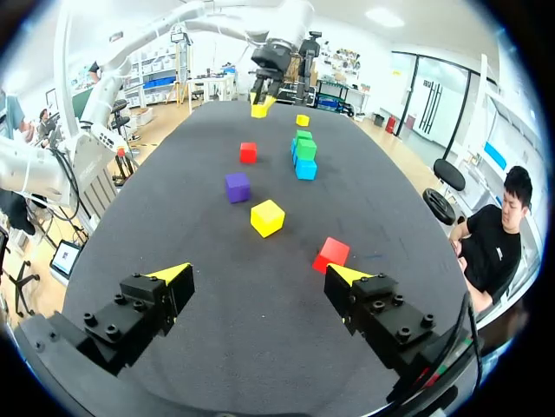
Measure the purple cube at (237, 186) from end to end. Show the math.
Physical size: about 4.2 cm
Edge pixels: (235, 173), (240, 201)
Size in the image = sqrt((240 - 235)^2 + (201 - 173)^2) = 28 px
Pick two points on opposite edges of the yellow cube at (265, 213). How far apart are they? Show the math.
Physical size: about 4.0 cm
Edge pixels: (260, 204), (275, 231)
Size in the image = sqrt((275 - 260)^2 + (231 - 204)^2) = 31 px
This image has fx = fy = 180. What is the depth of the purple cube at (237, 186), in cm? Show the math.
Depth = focal length * physical size / size in the image = 180 * 4.2 / 28 = 27.0 cm
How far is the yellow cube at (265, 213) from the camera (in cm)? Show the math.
Depth = focal length * physical size / size in the image = 180 * 4.0 / 31 = 23.2 cm
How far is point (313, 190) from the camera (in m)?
0.309
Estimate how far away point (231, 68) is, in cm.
298.1
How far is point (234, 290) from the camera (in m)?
0.176
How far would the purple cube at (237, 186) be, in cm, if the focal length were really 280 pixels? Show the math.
Depth = focal length * physical size / size in the image = 280 * 4.2 / 28 = 42.0 cm
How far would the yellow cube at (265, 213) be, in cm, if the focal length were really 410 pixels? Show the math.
Depth = focal length * physical size / size in the image = 410 * 4.0 / 31 = 52.9 cm
